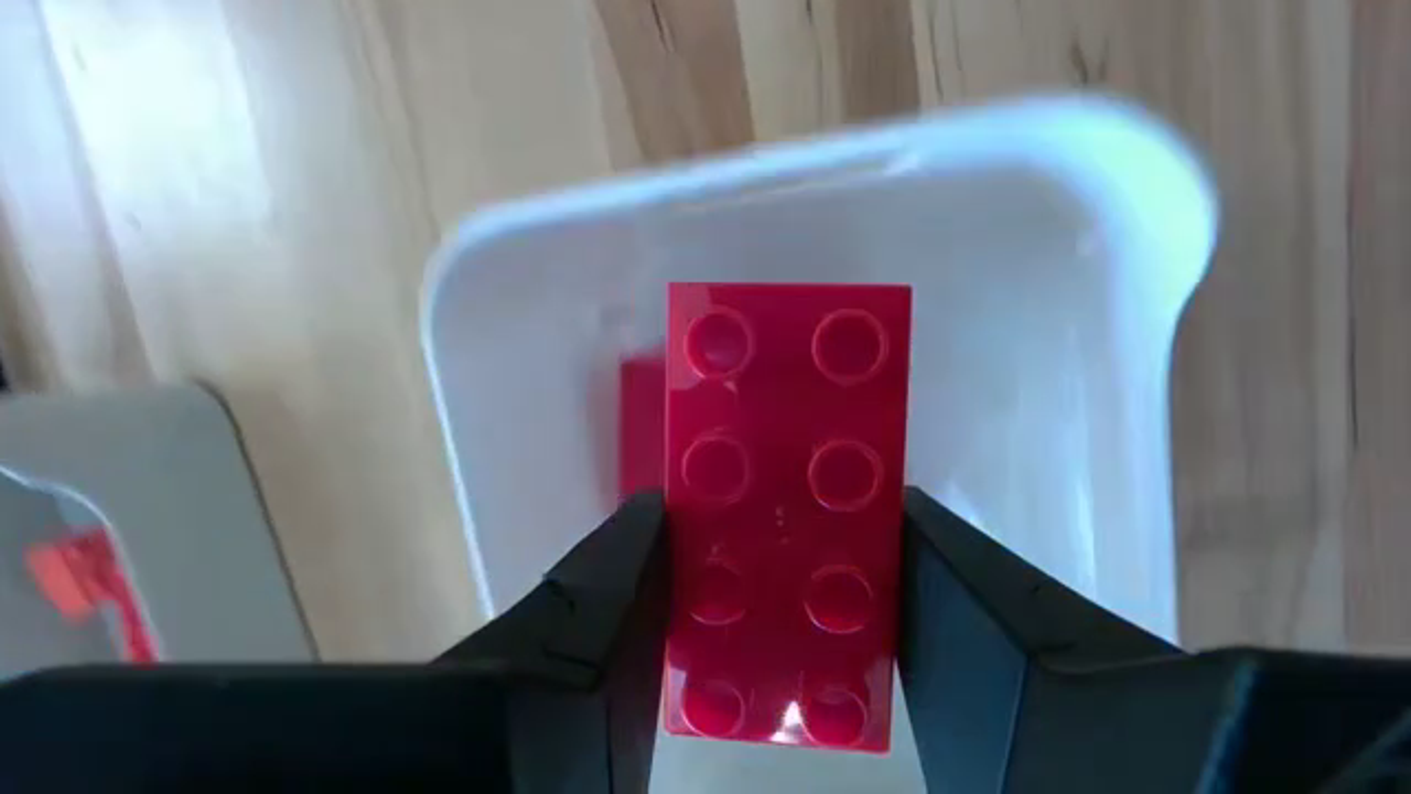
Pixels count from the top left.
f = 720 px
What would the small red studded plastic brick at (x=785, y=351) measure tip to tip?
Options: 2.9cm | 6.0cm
6.0cm

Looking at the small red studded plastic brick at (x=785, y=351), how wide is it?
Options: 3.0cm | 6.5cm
3.0cm

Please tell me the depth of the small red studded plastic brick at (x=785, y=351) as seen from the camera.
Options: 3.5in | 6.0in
3.5in

